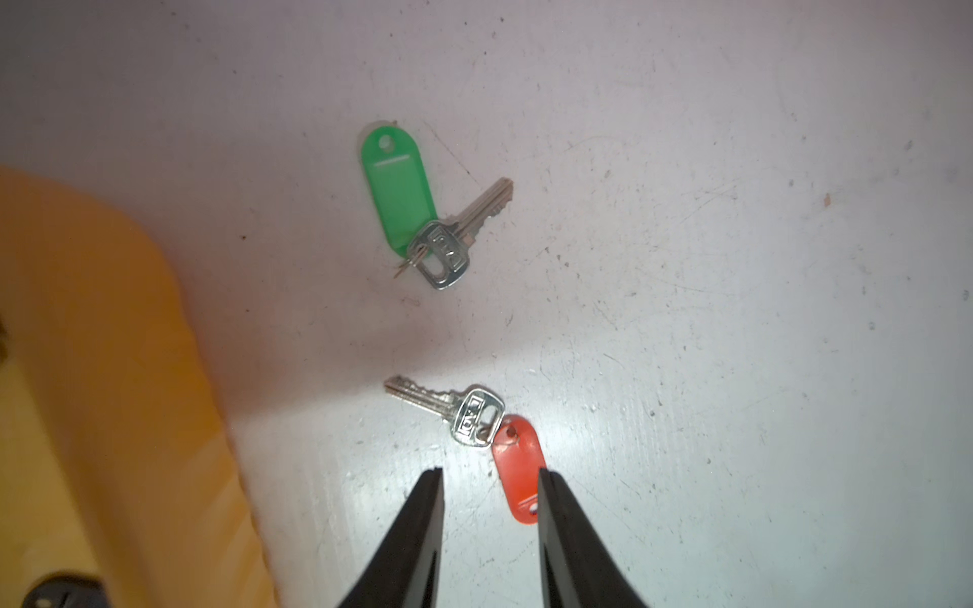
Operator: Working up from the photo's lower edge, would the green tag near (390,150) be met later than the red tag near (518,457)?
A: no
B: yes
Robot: B: yes
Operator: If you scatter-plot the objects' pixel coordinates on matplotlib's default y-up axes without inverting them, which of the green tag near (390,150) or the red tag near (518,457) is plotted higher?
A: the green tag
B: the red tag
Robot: B: the red tag
